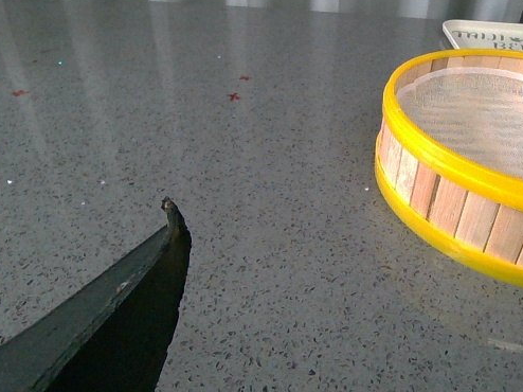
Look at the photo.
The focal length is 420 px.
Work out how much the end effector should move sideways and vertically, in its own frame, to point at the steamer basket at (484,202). The sideways and vertical offset from the gripper's axis to the steamer basket at (484,202) is 7.8 cm right and 7.3 cm down.
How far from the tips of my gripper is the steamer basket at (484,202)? The steamer basket at (484,202) sits 15.1 cm from the gripper's fingertips.
